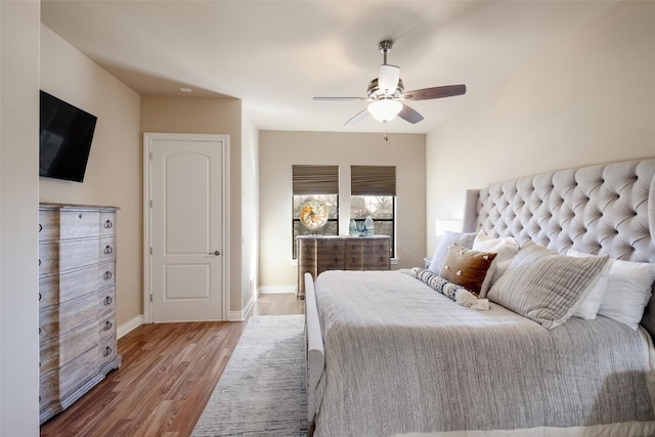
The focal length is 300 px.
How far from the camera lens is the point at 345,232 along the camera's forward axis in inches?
206

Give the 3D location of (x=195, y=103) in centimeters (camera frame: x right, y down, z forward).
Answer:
(-160, -139, 368)

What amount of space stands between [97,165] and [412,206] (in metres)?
4.44

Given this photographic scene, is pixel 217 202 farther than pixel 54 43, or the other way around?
pixel 217 202

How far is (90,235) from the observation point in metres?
2.21

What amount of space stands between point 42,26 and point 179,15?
1.12 m

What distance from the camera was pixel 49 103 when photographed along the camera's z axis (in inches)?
87.4

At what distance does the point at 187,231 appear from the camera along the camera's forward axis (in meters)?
3.65

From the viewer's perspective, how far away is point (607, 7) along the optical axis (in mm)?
2049

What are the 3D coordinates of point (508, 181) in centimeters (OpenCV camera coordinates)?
(179, -37, 301)

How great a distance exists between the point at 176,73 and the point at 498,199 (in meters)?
3.50

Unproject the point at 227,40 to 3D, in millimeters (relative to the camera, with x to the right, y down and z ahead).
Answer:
(-806, -1439, 2447)

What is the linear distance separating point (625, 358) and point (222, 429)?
2212mm

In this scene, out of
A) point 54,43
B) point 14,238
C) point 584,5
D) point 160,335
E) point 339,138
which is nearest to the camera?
point 14,238

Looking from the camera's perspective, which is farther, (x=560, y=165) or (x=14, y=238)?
(x=560, y=165)

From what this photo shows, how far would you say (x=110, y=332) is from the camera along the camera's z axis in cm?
245

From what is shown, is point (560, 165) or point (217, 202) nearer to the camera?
point (560, 165)

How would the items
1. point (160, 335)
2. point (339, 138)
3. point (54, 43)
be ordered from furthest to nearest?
point (339, 138), point (160, 335), point (54, 43)

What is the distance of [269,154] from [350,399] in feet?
14.1

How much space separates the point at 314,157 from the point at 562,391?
437 cm

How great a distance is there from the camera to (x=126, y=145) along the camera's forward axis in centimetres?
335

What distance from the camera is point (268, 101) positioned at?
3.77 meters

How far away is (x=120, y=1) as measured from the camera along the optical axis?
2.01 metres
